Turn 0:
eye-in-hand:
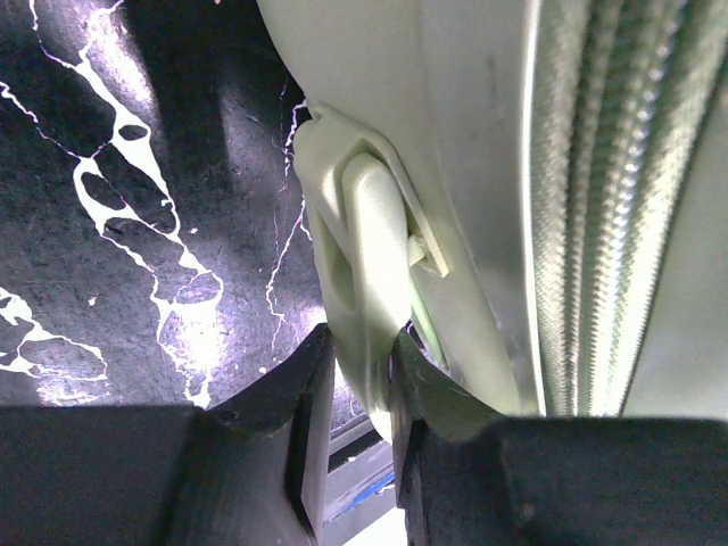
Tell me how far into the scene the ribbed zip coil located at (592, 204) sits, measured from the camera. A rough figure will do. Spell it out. Three inches.
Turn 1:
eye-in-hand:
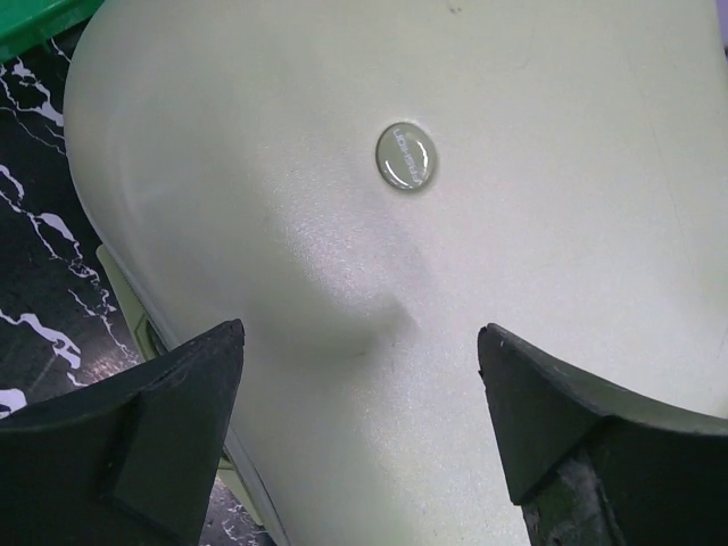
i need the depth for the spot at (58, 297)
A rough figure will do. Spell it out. Thirteen inches.
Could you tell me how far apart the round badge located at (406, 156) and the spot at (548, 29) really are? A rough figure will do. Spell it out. Four inches.
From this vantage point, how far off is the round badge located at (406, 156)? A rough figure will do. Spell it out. Seven inches.
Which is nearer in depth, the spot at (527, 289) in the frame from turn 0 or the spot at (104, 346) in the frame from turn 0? The spot at (527, 289) in the frame from turn 0.
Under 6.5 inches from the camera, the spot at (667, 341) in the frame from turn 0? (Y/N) Y.
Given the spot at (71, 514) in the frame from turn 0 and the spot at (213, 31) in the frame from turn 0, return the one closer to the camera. The spot at (71, 514) in the frame from turn 0.
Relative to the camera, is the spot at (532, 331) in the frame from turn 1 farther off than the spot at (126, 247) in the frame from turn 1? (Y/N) Y.
